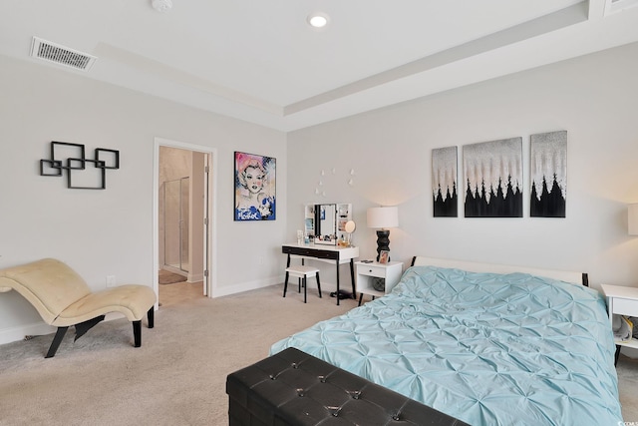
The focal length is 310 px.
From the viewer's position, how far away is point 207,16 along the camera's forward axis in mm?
2377

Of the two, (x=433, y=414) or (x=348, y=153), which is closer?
(x=433, y=414)

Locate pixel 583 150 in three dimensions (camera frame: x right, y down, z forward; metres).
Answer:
(2.38, -0.56, 2.76)

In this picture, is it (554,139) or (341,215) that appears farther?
(341,215)

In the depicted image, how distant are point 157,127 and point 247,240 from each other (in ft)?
6.59

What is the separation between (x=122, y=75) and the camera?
316cm

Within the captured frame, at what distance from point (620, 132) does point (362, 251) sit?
2.90m

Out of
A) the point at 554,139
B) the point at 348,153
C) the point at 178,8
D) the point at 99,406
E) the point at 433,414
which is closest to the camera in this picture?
the point at 433,414

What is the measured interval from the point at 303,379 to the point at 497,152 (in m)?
2.95

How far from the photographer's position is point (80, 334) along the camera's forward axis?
8.58 feet

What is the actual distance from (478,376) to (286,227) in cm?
421

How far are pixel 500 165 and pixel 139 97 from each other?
13.5ft

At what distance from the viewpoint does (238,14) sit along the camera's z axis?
236cm

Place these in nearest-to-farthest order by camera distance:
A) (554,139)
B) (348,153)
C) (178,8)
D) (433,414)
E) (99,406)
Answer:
1. (433,414)
2. (99,406)
3. (178,8)
4. (554,139)
5. (348,153)

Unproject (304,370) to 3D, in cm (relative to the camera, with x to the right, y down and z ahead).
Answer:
(-7, 77, 151)

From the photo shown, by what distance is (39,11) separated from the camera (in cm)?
221

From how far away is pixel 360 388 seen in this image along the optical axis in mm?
1349

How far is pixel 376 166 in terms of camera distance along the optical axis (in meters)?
4.21

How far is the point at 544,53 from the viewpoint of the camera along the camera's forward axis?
2.69 m

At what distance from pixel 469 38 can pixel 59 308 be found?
414 cm

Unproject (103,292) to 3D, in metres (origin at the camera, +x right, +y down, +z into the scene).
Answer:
(-2.03, 0.75, 2.89)

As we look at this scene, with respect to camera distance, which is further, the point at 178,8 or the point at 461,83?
the point at 461,83

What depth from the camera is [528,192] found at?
3008 mm
